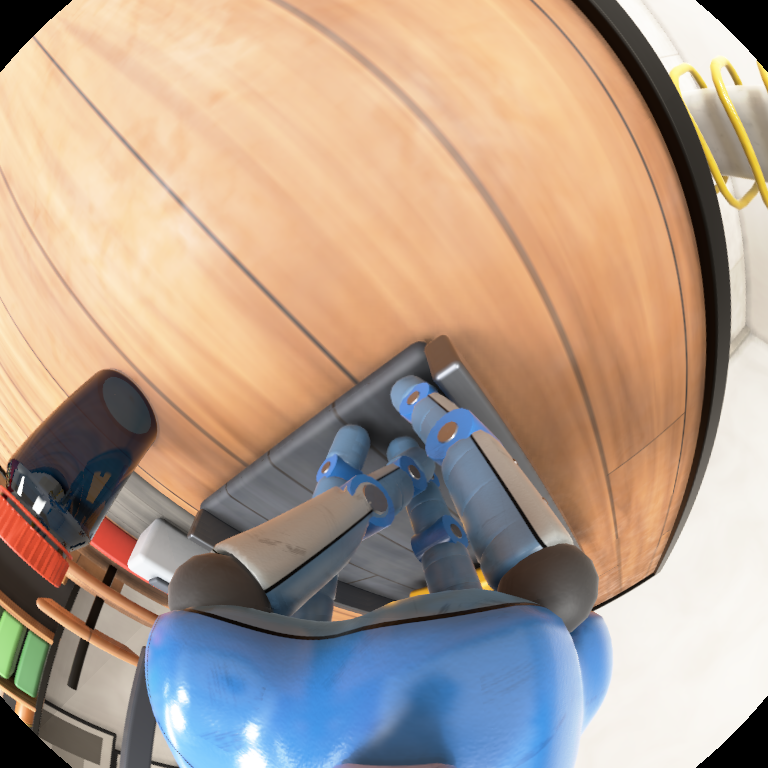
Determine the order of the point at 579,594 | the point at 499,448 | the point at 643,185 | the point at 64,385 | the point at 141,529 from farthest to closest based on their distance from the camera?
the point at 141,529, the point at 64,385, the point at 643,185, the point at 499,448, the point at 579,594

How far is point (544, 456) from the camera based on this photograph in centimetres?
19.9

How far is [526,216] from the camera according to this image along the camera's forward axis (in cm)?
11.6

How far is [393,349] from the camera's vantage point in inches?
5.98

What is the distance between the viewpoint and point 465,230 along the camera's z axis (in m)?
0.12

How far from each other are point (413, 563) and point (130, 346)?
0.30m

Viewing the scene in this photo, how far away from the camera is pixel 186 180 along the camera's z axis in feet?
0.33

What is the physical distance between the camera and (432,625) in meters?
0.02

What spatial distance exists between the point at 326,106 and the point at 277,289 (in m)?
0.09

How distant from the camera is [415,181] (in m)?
0.11

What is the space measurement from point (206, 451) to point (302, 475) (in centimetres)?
8.0

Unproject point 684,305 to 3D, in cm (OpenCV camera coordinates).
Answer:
(22.0, -5.8, 13.3)

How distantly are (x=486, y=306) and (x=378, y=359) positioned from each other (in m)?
0.06

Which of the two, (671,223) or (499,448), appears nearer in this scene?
(499,448)

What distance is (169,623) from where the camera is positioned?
0.078 feet

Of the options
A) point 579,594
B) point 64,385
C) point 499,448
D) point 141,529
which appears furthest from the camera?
point 141,529

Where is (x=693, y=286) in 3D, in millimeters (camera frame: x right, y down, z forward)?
(227, -72, 125)

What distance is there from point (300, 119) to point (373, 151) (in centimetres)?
3.8

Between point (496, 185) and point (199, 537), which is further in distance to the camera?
point (199, 537)

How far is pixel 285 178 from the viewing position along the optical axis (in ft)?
0.35

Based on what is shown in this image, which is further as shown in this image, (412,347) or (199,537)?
(199,537)

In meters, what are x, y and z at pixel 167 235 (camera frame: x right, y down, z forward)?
(-0.113, -0.077, 0.113)

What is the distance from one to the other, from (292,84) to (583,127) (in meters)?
0.14
